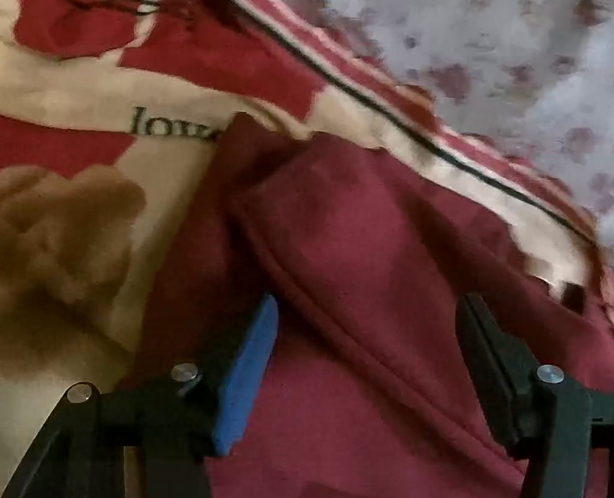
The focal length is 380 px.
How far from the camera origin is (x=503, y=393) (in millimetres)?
72

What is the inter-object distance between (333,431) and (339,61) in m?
0.218

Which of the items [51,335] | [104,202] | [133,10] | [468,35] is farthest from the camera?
[468,35]

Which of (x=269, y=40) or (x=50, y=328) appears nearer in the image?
(x=50, y=328)

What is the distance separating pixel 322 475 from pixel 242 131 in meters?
0.150

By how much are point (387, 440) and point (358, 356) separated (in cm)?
3.6

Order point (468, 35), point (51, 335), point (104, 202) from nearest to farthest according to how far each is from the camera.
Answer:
1. point (51, 335)
2. point (104, 202)
3. point (468, 35)

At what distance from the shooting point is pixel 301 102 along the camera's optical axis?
0.697 ft

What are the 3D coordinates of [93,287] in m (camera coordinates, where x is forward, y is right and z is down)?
(0.123, -0.079, 0.016)

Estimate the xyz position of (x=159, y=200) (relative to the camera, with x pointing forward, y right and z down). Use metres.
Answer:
(0.150, -0.063, -0.019)

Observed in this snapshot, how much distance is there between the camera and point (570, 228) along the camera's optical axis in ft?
0.833

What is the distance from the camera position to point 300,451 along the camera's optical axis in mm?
118

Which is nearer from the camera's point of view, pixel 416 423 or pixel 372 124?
pixel 416 423

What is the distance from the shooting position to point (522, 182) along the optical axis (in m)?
0.249

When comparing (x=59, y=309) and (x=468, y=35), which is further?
(x=468, y=35)

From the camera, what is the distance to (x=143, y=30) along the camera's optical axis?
0.614 ft

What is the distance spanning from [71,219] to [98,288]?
0.113 feet

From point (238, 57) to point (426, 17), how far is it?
12.7 cm

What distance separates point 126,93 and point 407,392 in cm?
19.2

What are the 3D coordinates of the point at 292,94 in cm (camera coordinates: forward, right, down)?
(21.2, -1.1, -9.1)

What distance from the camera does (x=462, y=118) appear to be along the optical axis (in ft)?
0.786

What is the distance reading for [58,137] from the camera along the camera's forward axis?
0.150 metres

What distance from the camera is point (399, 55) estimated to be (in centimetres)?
22.7
